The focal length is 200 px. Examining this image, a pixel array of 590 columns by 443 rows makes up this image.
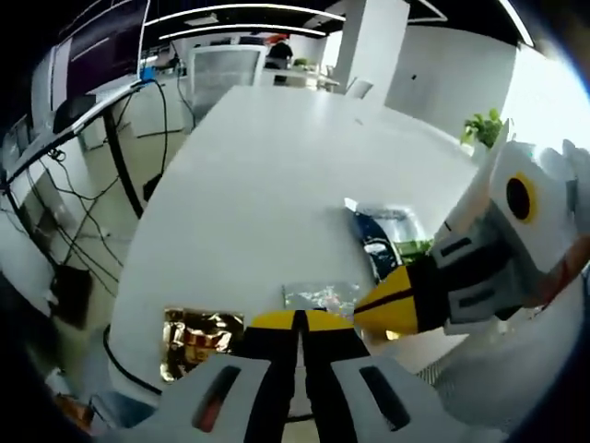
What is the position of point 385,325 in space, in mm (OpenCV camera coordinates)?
(57, 68, 106)

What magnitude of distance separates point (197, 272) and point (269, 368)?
4.64 inches

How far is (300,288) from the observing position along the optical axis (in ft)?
0.499

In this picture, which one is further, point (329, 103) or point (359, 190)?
point (329, 103)

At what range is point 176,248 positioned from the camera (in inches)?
6.12

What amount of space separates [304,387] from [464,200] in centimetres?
23.6

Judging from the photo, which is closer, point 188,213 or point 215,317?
point 215,317

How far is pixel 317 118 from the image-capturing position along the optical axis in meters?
0.477

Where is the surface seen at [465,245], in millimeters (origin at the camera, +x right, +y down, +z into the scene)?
(118, 18, 101)

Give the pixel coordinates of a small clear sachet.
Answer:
(321,295)

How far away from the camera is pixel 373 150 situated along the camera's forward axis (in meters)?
0.377

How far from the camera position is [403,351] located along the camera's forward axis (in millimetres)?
119

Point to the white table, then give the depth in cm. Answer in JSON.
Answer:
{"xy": [277, 175], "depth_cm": 25.2}

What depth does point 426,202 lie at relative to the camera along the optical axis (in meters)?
0.275

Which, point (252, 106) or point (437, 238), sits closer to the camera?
point (437, 238)

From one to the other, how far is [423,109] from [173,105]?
11.987ft

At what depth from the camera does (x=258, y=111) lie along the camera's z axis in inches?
18.10

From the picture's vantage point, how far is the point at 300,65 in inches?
140.66

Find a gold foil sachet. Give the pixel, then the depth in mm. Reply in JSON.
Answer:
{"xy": [195, 337], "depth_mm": 109}

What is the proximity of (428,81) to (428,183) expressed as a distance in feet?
10.948
